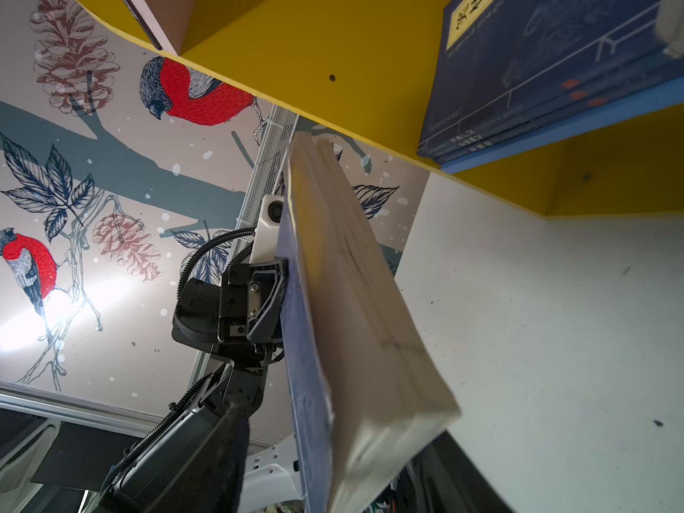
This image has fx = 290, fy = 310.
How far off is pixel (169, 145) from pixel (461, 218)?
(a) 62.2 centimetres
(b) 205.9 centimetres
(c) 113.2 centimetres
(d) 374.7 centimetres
(a) 62.2 centimetres

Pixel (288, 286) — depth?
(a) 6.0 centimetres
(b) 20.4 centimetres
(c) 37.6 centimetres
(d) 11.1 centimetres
(b) 20.4 centimetres

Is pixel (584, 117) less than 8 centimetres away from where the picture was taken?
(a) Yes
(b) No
(b) No

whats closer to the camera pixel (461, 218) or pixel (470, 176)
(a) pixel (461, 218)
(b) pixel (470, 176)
(b) pixel (470, 176)

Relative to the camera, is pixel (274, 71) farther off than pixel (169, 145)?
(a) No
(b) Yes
(a) No

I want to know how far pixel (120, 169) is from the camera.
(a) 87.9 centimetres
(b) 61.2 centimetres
(b) 61.2 centimetres

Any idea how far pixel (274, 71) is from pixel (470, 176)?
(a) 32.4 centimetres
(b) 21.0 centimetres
(b) 21.0 centimetres

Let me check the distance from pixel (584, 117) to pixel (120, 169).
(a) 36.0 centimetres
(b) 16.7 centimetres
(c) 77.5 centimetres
(c) 77.5 centimetres

